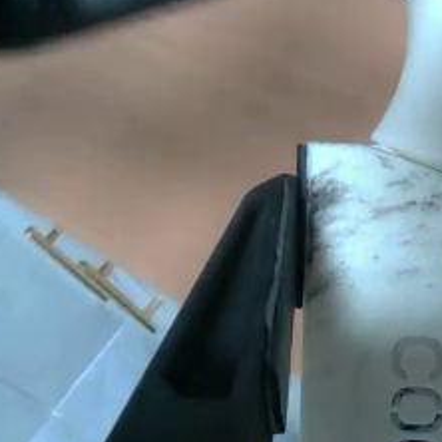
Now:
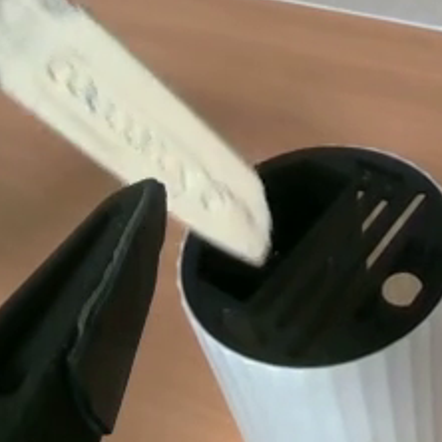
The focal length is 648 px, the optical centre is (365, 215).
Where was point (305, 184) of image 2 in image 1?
out of view
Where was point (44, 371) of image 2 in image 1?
on the gripper
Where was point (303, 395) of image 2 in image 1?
out of view
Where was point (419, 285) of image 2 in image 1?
out of view
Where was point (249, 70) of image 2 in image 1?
out of view
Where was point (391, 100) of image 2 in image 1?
out of view
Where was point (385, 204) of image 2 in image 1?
out of view
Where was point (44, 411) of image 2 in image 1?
on the gripper
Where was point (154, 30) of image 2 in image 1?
out of view
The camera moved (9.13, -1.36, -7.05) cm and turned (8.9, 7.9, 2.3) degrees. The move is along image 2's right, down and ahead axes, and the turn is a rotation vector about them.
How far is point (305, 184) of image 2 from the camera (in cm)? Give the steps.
Match in image 1: out of view, so can't triangulate
Estimated depth ~ 36.8 cm
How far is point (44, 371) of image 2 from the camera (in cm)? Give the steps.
Match in image 1: it moves with the camera, so can't triangulate
Estimated depth ~ 7.8 cm
